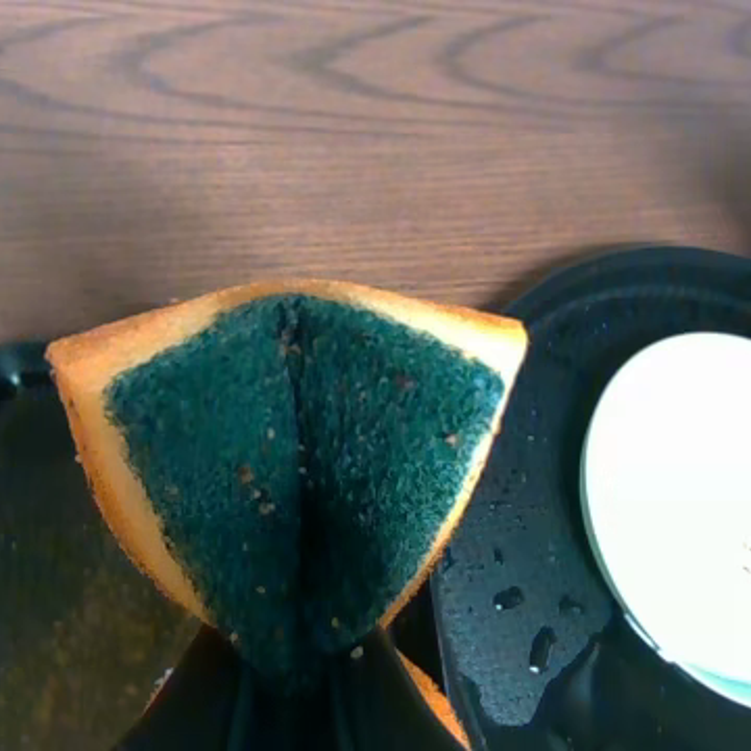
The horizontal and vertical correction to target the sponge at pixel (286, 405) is 0.1 cm to the right and 3.6 cm up.
